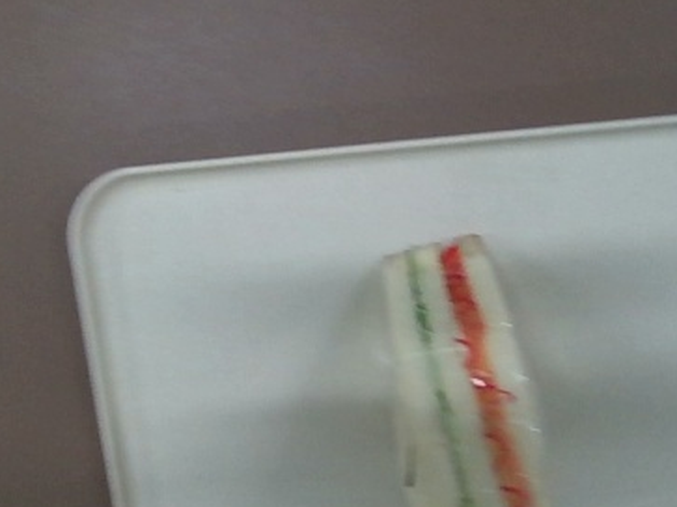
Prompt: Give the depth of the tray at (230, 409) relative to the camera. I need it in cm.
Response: Close to 36.4 cm.

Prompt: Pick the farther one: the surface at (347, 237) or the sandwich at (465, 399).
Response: The surface at (347, 237).

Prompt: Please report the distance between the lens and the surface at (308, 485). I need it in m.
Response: Somewhere near 0.370 m.

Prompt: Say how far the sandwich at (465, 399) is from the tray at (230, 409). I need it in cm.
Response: Somewhere around 12.7 cm.

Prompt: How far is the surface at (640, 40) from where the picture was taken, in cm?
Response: About 34.1 cm.

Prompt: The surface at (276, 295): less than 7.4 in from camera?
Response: No.

